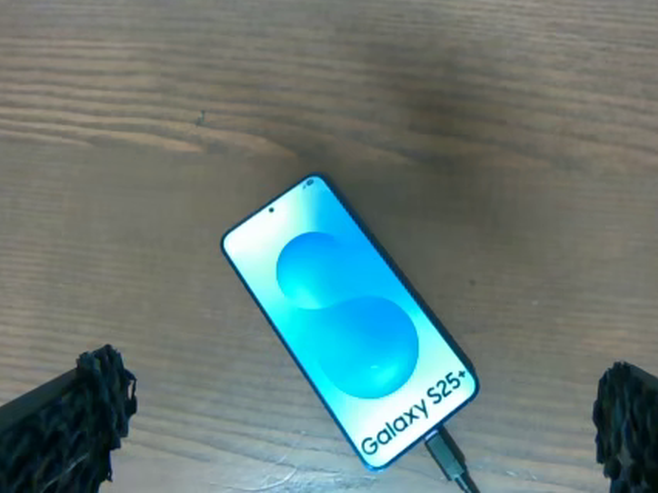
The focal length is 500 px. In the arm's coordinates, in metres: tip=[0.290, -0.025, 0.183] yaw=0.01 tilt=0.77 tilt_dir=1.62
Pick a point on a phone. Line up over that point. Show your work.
Phone: pixel (383, 363)
Spot straight below the gripper: (370, 384)
Error right in the image ≈ 0.007 m
Error up in the image ≈ 0.011 m
Image right, in the arm's axes = (cos(yaw), sin(yaw)) = (cos(0.01), sin(0.01)) = (1.000, 0.010)
Image up, in the arm's axes = (-sin(yaw), cos(yaw)) = (-0.010, 1.000)
Move = error right × image right + error up × image up = 0.007 × (1.000, 0.010) + 0.011 × (-0.010, 1.000) = (0.007, 0.011) m
New position = tip + move = (0.290, -0.025) + (0.007, 0.011) = (0.297, -0.014) m
Distance to move = √(0.007² + 0.011²) = 0.013 m
Already lined up (within 0.02 m)? 0.013 < 0.02, so yes
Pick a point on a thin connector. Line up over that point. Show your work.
Thin connector: pixel (439, 441)
Spot straight below the gripper: (370, 384)
Error right in the image ≈ 0.037 m
Error up in the image ≈ -0.028 m
Image right, in the arm's axes = (cos(yaw), sin(yaw)) = (cos(0.01), sin(0.01)) = (1.000, 0.010)
Image up, in the arm's axes = (-sin(yaw), cos(yaw)) = (-0.010, 1.000)
Move = error right × image right + error up × image up = 0.037 × (1.000, 0.010) + (-0.028) × (-0.010, 1.000) = (0.037, -0.028) m
New position = tip + move = (0.290, -0.025) + (0.037, -0.028) = (0.327, -0.053) m
Distance to move = √(0.037² + (-0.028)²) = 0.046 m
Already lined up (within 0.02 m)? 0.046 ≥ 0.02, so no
